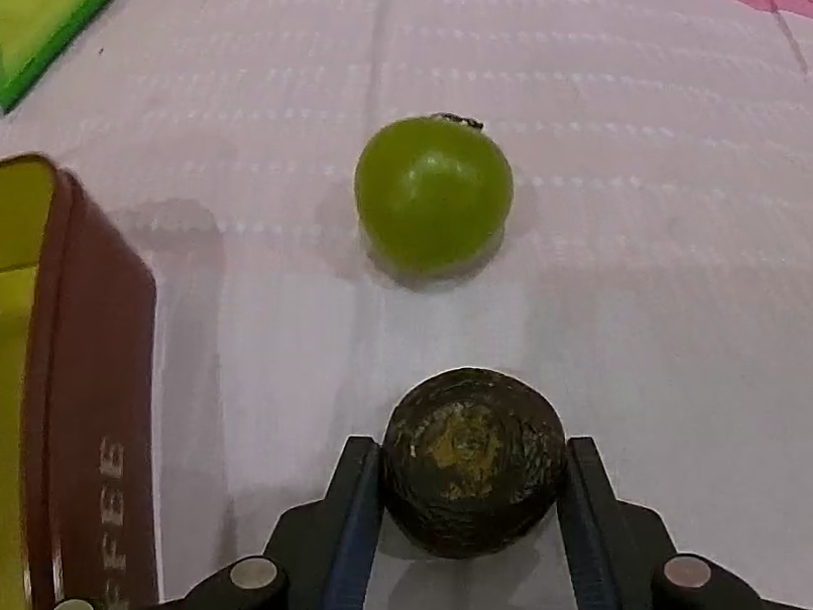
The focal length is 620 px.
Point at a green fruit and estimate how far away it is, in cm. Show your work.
Location: (433, 187)
Endpoints: (356, 203), (512, 186)
Size in the image = √((512 - 356)² + (203 - 186)²) = 157 px
Physical size ≈ 3.6 cm
Depth = focal length × physical size / size in the image = 620 × 3.6 / 157 = 14.2 cm
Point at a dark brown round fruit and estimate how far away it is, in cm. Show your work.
Location: (472, 441)
Endpoints: (474, 368), (474, 556)
Size in the image = 556 - 368 = 188 px
Physical size ≈ 3.7 cm
Depth = focal length × physical size / size in the image = 620 × 3.7 / 188 = 12.2 cm
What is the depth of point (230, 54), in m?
0.19
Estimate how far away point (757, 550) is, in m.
0.13
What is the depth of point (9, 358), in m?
0.14
